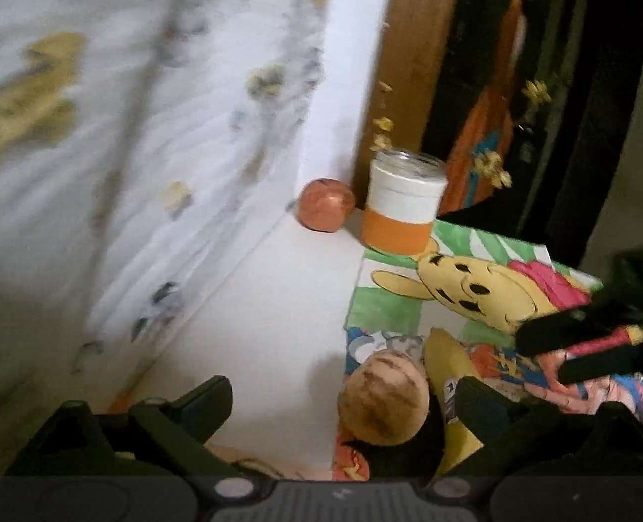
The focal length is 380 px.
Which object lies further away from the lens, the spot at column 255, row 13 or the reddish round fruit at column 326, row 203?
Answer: reddish round fruit at column 326, row 203
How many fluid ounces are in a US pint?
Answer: There are 16 US fluid ounces in a US pint.
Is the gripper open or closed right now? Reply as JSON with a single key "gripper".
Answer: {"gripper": "open"}
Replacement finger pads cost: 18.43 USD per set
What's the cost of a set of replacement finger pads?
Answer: 18.43 USD per set
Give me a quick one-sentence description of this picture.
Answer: A wrist-camera view shows black gripper fingers over a white surface with a jar, a reddish round object, a brown round object and a yellow item on colourful cartoon-print material.
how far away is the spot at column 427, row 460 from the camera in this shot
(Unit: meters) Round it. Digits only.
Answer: 0.18
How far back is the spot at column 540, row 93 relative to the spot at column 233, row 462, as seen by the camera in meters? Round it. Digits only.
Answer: 0.11
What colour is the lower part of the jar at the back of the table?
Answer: Orange
